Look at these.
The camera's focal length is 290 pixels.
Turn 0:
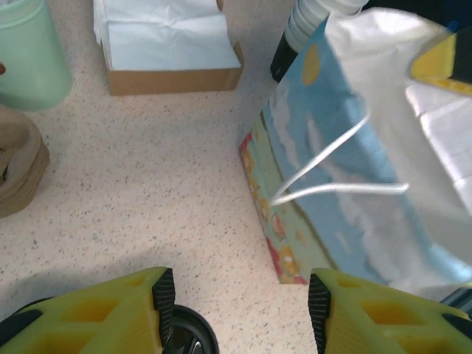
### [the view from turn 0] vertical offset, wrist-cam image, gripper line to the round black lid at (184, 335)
Roughly 153 mm down.

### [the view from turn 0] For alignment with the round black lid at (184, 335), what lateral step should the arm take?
Roughly 46 mm to the left for the round black lid at (184, 335).

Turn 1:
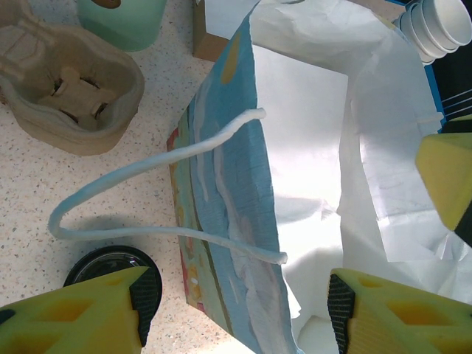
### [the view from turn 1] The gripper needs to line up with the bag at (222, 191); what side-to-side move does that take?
Something like 11 mm to the left.

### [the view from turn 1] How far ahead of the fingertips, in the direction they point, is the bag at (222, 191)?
About 85 mm, forward only.

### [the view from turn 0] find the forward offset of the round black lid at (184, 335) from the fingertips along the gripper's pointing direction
Still 83 mm.

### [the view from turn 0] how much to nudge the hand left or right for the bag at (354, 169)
Estimate: 83 mm to the right.

